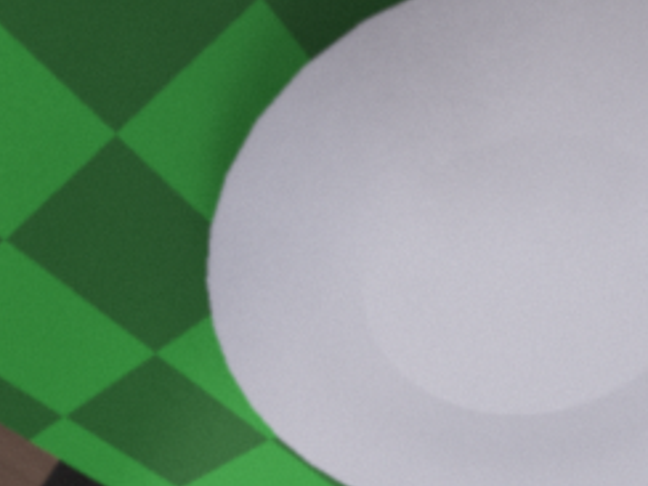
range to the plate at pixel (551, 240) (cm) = 14.8
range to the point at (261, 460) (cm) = 22.1
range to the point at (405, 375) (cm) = 18.1
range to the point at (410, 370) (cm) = 18.0
